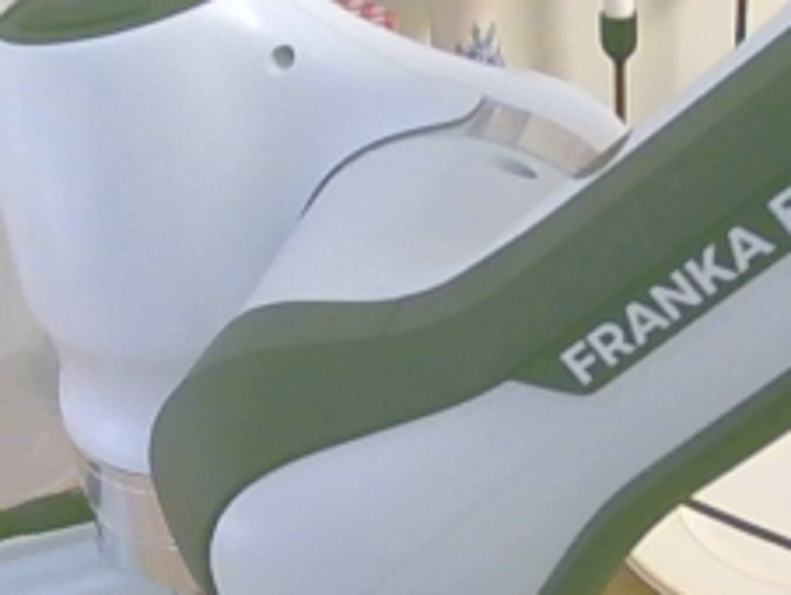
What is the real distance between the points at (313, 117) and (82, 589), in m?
0.177
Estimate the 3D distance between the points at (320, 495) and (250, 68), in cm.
12.0
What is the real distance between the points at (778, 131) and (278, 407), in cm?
11.0
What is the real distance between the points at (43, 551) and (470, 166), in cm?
20.1
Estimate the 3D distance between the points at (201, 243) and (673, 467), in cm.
14.8
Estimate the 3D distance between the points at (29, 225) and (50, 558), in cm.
12.6
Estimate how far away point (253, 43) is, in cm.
32.9
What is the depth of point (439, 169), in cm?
32.6
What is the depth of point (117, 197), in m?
0.333
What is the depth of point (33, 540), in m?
0.426
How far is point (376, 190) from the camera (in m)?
0.324
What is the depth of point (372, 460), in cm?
26.5
